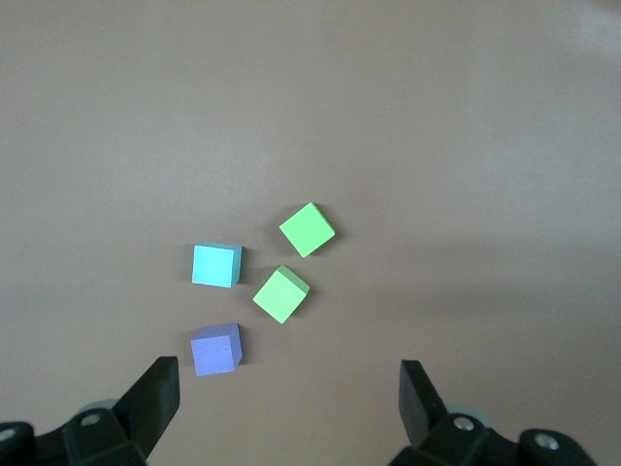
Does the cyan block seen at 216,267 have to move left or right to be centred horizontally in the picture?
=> right
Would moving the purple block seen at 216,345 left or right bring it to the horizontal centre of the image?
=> right
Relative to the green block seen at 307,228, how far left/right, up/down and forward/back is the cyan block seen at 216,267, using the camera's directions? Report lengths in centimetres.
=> 14 to the left / 6 down / 1 forward
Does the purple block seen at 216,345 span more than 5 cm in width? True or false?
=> True
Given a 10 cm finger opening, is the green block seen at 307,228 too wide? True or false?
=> False
